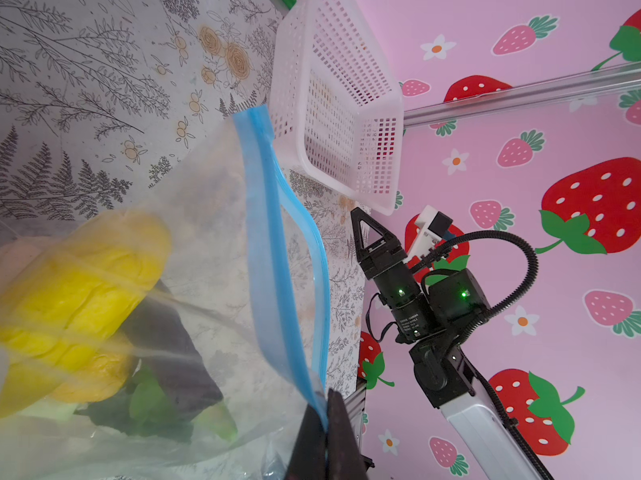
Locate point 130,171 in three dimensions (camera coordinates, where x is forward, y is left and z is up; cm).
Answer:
(28.4, 19.5, 6.5)

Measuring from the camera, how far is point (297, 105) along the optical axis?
0.342 meters

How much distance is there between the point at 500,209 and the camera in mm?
640

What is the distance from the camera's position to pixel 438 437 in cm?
67.3

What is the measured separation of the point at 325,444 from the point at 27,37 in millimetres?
344

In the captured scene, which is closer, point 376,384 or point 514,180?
point 514,180

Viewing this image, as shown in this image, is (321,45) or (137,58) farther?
(321,45)

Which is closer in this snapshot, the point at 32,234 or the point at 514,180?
the point at 32,234

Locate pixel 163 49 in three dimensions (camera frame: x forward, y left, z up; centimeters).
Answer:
(30.7, 17.1, 19.4)

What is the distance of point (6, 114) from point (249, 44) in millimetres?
286

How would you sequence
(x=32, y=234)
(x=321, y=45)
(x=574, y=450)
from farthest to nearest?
(x=574, y=450), (x=321, y=45), (x=32, y=234)

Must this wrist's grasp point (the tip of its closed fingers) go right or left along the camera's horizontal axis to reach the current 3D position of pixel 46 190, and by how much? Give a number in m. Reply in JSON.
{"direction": "left", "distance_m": 0.233}

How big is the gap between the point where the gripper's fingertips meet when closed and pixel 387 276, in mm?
315

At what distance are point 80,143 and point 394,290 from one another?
15.13 inches

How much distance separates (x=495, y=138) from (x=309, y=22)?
54.5cm

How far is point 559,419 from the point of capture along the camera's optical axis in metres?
0.542

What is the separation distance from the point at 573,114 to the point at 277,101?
640 millimetres

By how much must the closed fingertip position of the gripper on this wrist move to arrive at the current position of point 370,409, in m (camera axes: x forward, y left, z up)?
(0.696, -0.150, -0.426)

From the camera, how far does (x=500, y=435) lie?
32.8 centimetres

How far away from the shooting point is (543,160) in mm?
603

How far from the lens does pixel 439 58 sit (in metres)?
0.571

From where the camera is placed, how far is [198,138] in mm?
341

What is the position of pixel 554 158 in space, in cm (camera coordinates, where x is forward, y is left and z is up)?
(59.0, -51.9, 16.7)

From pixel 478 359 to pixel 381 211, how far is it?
42.5 cm

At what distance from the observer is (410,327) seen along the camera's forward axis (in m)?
0.387

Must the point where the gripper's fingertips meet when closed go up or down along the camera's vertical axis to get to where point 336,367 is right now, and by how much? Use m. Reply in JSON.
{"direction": "down", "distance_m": 0.240}

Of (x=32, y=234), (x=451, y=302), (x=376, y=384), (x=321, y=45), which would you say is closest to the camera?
(x=32, y=234)
